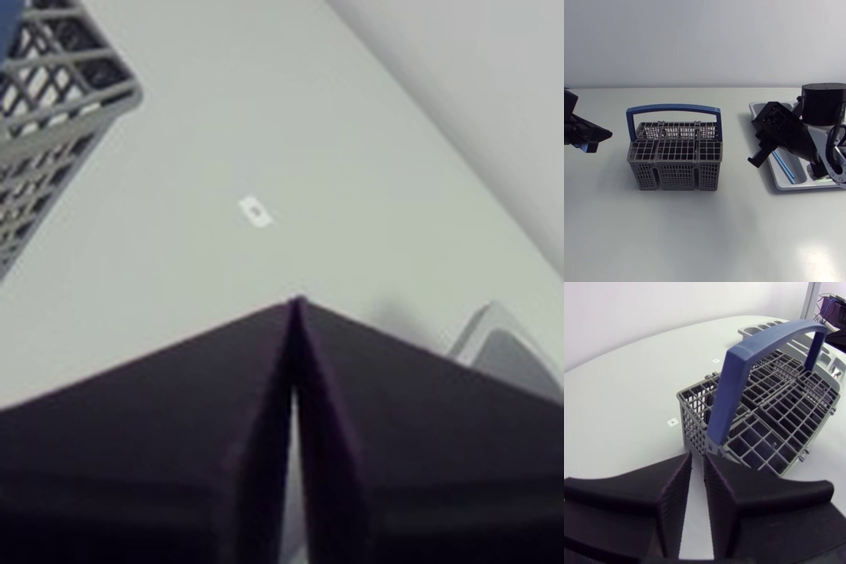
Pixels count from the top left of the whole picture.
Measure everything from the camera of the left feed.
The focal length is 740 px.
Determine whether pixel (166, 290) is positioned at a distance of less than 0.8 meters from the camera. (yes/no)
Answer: Yes.
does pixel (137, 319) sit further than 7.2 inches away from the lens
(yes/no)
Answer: Yes.
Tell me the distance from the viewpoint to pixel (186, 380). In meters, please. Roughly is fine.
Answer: Somewhere near 0.07 meters.
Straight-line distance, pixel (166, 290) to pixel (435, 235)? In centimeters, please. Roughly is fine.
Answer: It's about 24 centimeters.
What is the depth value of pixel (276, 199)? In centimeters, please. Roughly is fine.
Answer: I'd say 42 centimeters.
